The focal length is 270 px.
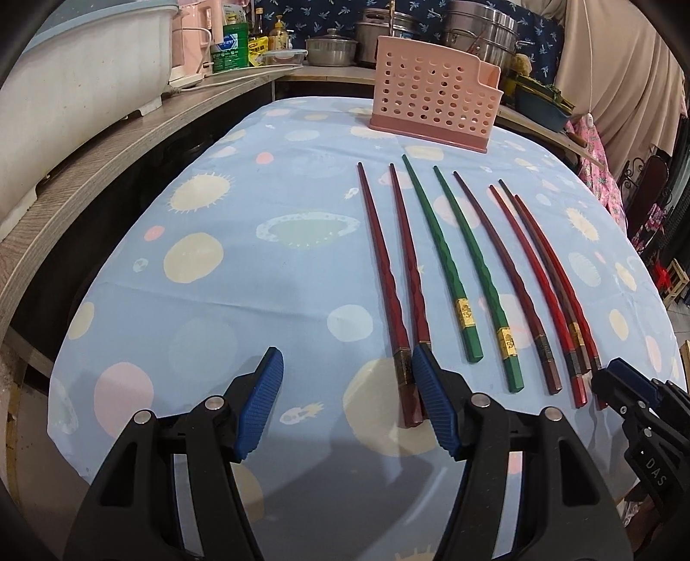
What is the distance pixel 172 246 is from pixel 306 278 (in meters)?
0.11

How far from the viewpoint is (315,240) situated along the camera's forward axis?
18.1 centimetres

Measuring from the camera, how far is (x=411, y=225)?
19.9 centimetres

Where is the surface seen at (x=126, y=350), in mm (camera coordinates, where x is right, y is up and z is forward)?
(-133, -43, 115)

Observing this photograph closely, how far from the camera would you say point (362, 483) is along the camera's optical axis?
90mm

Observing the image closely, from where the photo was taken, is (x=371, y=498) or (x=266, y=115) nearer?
(x=371, y=498)

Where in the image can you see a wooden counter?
(86,172)

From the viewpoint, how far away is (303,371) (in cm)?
12.3

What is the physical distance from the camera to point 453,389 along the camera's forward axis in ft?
0.27

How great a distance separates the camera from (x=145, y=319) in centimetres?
13.0

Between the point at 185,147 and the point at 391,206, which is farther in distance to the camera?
the point at 185,147

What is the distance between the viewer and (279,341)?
5.21 inches

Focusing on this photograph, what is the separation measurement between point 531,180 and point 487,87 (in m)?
0.14

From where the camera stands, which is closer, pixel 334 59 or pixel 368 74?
pixel 368 74

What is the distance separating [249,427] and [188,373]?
66 millimetres

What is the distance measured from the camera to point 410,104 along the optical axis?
30.4 centimetres

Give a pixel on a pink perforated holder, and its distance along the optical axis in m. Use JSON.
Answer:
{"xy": [431, 110], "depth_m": 0.299}

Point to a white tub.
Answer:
[73,86]

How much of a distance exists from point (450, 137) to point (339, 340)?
0.34 metres

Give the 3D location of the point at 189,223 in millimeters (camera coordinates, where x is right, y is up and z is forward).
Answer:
(-128, 46, 187)
